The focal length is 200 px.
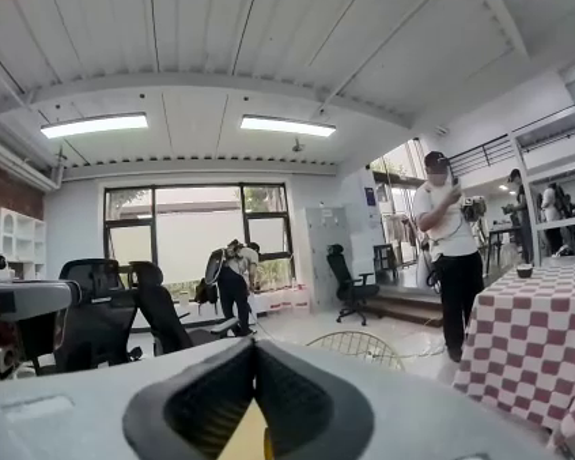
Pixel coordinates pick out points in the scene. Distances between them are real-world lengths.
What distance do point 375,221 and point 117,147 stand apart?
5.824 m

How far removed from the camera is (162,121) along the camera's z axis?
228.5 centimetres

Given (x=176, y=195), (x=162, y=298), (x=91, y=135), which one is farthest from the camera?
(x=176, y=195)

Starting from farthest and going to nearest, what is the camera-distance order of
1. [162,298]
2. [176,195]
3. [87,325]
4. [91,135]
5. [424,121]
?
[176,195], [424,121], [91,135], [162,298], [87,325]

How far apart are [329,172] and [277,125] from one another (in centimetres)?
265.0

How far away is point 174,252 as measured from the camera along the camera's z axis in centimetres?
347.9

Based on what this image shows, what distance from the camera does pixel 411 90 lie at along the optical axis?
7.885 ft

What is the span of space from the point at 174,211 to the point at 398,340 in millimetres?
4128

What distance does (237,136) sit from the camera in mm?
3077

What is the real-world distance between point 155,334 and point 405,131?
4.282 metres

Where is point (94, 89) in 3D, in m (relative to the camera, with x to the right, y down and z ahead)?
(-1.820, -1.440, 1.245)

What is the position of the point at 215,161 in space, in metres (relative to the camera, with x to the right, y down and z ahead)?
(-1.333, -1.319, 3.621)

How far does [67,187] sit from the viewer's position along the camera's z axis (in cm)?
241.8

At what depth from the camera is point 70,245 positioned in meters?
2.364

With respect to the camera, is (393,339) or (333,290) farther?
(333,290)

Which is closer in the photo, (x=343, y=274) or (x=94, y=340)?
(x=94, y=340)

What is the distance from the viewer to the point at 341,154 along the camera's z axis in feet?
14.079

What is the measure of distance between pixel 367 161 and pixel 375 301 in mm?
2690

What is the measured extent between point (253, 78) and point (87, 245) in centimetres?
371.8

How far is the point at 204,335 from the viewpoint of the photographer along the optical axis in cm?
142.0

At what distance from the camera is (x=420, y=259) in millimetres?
1870

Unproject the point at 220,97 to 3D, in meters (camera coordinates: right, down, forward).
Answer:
(-0.751, -1.619, 2.154)

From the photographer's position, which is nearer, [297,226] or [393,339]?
[393,339]
